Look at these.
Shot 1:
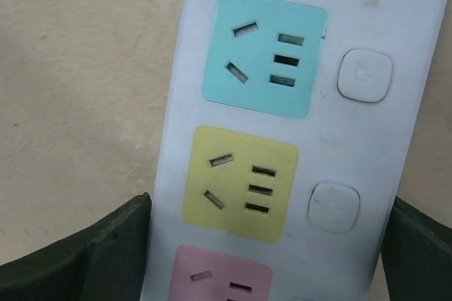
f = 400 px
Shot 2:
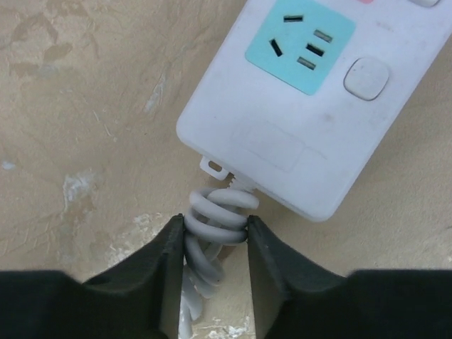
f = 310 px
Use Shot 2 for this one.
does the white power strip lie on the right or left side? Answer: Right.
